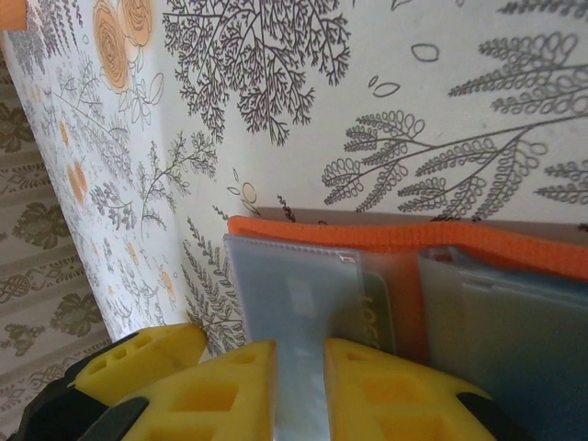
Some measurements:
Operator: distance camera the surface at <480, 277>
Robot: 6.3 centimeters
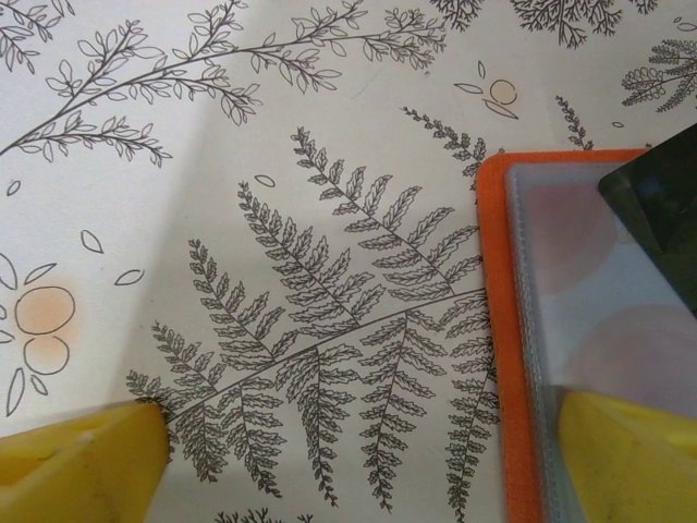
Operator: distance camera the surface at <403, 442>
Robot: 10.0 centimeters
